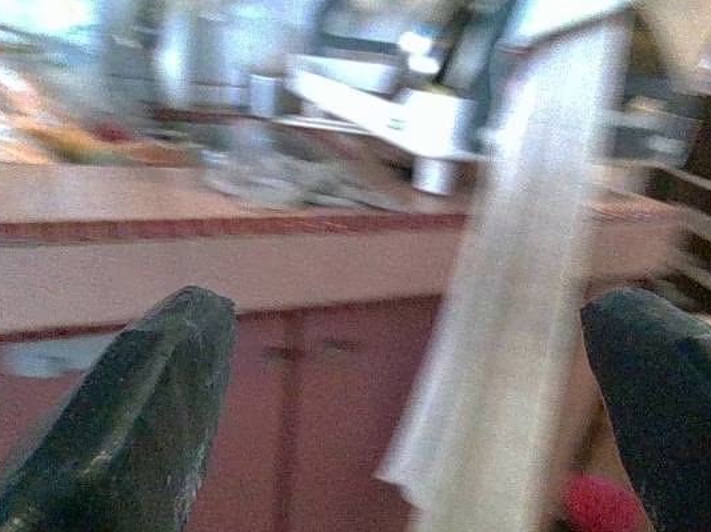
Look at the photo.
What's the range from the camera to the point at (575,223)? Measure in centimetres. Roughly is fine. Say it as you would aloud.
Forty-eight centimetres.
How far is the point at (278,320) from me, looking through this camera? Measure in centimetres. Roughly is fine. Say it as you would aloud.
Fifty-one centimetres.
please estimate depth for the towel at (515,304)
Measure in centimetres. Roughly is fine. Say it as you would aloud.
Fifty-one centimetres.
